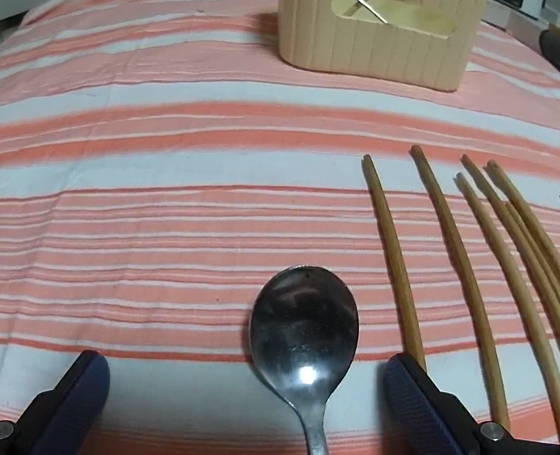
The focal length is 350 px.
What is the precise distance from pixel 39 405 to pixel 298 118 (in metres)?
0.190

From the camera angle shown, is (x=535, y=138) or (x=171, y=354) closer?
(x=171, y=354)

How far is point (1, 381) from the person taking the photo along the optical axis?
0.299 feet

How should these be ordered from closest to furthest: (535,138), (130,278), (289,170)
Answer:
(130,278) → (289,170) → (535,138)

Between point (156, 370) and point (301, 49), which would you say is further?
point (301, 49)

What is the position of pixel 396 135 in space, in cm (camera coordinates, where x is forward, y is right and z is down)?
(20.2, 7.1, -5.6)

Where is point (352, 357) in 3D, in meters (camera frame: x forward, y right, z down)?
(0.104, 0.023, 0.040)

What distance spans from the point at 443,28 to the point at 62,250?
288 millimetres

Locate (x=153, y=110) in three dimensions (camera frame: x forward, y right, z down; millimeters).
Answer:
(201, -76, -74)

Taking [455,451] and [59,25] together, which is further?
[59,25]

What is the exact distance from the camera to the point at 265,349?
10.1 cm

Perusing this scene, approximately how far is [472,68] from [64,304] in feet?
1.310

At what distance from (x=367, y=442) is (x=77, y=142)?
206mm

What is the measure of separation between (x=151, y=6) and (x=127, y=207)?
0.364 metres

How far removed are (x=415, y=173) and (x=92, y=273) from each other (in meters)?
0.163

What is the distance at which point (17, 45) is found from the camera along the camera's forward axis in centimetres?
32.4

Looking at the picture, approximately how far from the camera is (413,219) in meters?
0.158

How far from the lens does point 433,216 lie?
0.161 meters

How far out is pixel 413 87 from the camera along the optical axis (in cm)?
25.4

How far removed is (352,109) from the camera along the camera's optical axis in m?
0.217

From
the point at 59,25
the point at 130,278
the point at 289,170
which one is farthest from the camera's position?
the point at 59,25

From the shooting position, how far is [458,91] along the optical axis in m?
0.266

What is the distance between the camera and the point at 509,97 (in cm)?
27.9
